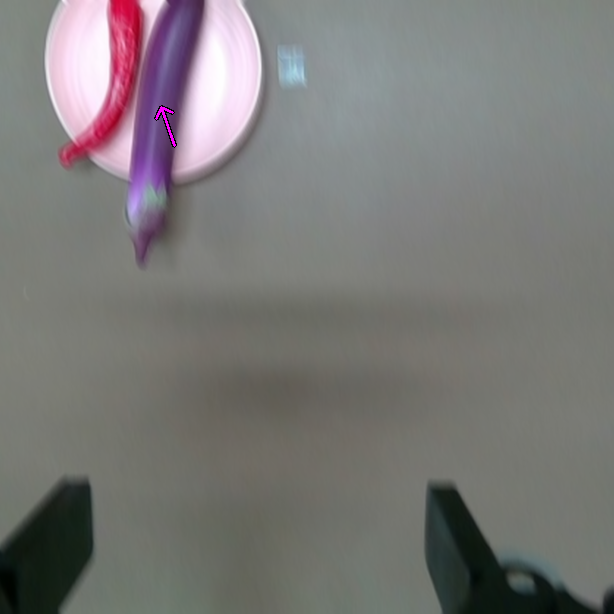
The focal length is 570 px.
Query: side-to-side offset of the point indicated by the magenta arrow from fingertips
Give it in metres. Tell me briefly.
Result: For the point indicated by the magenta arrow: 0.109 m left.
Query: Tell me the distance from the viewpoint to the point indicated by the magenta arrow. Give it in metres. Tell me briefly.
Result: About 0.495 m from the camera.
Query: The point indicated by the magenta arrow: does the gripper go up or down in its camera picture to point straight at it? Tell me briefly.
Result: Should be up.
